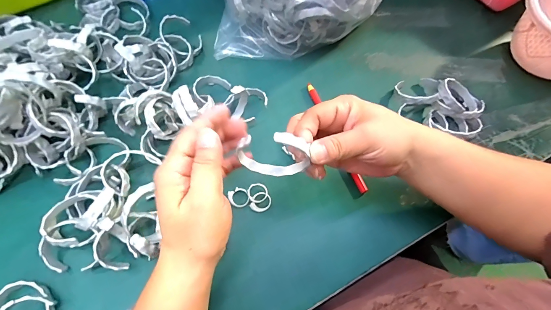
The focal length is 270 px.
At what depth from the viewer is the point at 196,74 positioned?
0.392 metres

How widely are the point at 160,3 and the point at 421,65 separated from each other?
1.383 ft

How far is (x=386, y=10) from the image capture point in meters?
0.450

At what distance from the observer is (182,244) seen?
0.185 metres

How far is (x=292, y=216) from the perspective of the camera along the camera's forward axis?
12.12 inches

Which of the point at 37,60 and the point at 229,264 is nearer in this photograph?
the point at 229,264

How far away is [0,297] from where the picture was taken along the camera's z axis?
252mm

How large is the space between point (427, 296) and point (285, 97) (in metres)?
0.269

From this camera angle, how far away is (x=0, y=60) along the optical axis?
29.7cm

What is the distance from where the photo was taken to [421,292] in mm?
220

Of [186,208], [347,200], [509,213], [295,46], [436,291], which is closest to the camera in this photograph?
[186,208]

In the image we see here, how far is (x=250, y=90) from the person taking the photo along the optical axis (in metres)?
0.362

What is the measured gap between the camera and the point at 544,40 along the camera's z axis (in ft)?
1.133

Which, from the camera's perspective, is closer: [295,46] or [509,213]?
[509,213]

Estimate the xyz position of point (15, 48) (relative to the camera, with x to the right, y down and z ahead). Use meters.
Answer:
(-0.315, -0.128, 0.330)

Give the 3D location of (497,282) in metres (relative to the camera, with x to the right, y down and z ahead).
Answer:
(0.161, 0.092, 0.197)

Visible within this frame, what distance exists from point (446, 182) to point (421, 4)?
1.229 ft

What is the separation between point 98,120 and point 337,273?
325 mm

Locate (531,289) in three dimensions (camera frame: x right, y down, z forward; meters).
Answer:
(0.171, 0.089, 0.181)

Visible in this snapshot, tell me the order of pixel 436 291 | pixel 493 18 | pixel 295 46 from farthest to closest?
pixel 493 18, pixel 295 46, pixel 436 291

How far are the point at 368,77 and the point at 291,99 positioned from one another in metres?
0.121

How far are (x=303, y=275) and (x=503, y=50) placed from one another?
0.456 meters

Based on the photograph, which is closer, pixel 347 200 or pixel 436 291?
pixel 436 291
